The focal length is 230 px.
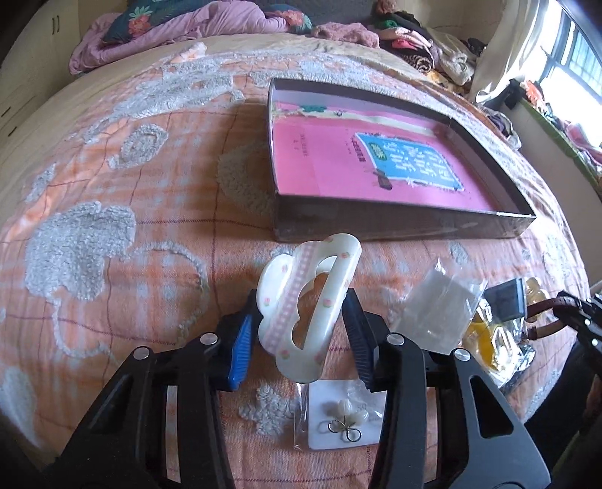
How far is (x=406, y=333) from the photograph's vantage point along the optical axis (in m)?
0.107

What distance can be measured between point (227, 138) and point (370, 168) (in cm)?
14.0

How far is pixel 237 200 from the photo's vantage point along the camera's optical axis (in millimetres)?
160

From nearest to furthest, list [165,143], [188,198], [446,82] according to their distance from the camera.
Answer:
[188,198], [165,143], [446,82]

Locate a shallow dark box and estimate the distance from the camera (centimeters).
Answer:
(395, 225), 14.3 centimeters

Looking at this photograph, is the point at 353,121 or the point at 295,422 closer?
the point at 295,422

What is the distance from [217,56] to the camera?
450mm

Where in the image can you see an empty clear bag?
(437, 313)

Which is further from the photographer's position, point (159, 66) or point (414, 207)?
point (159, 66)

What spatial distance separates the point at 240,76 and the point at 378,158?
29.4 centimetres

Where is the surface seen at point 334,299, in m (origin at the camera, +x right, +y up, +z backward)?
(0.015, -0.026, -0.097)

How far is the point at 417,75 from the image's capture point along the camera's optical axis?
0.668 m

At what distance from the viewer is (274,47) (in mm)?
588

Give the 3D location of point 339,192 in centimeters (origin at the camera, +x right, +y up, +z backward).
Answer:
(3.1, 3.7, -17.7)

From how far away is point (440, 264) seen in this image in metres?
0.154

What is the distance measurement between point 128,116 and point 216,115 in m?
0.133

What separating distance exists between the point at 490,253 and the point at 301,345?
0.695 feet

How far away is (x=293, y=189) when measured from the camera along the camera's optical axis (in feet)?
0.568

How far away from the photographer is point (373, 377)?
6.2cm
